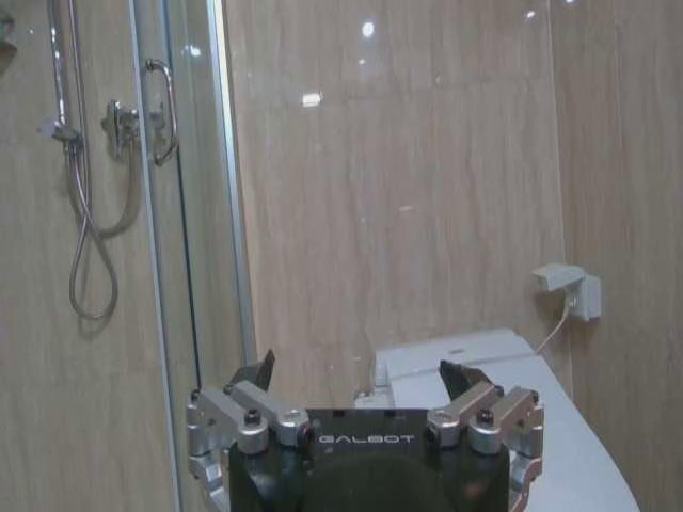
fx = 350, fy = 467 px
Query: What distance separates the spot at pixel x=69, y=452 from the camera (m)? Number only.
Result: 1.084
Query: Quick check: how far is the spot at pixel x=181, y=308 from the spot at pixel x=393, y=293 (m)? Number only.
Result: 0.637
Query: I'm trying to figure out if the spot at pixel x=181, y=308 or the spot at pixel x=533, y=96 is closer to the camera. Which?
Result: spot at pixel x=181, y=308
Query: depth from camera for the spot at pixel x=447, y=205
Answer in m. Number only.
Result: 1.129
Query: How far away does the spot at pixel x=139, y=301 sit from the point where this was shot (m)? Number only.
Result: 1.098
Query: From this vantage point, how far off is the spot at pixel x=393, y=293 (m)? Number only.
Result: 1.123
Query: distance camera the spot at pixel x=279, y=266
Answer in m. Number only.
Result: 1.113
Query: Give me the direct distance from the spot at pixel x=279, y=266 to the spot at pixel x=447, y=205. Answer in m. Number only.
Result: 0.565
